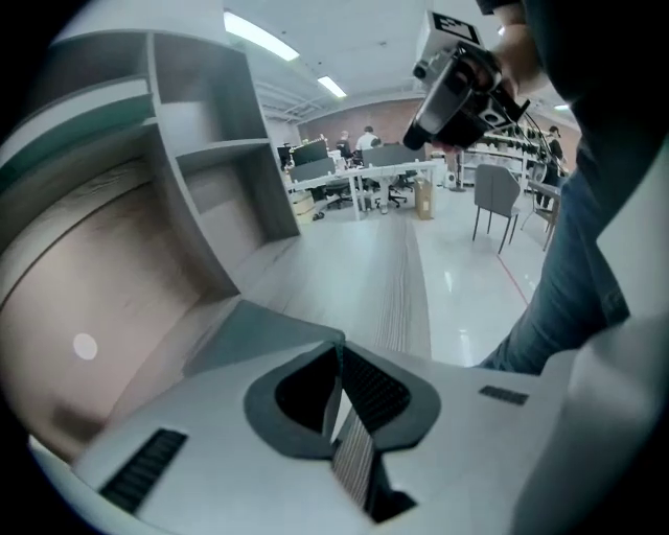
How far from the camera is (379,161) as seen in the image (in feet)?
6.107

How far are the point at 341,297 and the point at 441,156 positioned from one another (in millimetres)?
5403

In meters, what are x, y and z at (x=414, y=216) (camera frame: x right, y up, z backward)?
(1.206, 0.759, -2.214)

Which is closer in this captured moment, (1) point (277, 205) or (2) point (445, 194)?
(1) point (277, 205)

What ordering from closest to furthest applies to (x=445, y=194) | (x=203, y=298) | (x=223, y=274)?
(x=223, y=274)
(x=203, y=298)
(x=445, y=194)

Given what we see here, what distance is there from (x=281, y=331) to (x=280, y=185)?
1.233ft

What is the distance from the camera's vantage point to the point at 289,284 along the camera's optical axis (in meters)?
0.283

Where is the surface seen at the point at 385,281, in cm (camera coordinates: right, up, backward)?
(7.7, -2.4, -23.8)

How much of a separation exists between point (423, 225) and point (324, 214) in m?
1.976

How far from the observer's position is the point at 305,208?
9.268ft

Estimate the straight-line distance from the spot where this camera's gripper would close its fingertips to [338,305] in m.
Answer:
0.109

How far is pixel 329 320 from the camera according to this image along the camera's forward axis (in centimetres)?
20.1

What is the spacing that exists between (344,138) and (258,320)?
203.26 inches

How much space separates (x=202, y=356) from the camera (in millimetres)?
173

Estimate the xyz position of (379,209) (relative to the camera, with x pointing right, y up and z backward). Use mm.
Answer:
(821, 1060, -2786)

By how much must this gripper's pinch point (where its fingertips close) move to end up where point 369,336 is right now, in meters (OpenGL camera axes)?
(0.031, -0.029, -0.060)

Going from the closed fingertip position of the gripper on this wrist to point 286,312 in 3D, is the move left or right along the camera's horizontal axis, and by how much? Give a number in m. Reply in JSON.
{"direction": "left", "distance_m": 0.082}

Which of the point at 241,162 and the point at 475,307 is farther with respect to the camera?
the point at 475,307

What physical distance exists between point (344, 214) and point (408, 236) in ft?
9.010

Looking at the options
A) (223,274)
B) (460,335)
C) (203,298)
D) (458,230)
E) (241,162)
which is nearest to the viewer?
(223,274)

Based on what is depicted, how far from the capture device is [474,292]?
966mm

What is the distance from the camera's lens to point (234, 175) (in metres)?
0.371

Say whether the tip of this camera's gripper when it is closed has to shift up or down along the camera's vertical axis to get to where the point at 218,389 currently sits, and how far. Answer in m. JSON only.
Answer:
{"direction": "down", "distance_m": 0.095}

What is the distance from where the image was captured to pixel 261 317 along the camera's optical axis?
0.224m

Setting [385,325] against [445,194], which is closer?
[385,325]

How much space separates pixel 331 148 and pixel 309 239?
532.9cm

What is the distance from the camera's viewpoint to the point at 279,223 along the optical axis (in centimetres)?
47.0
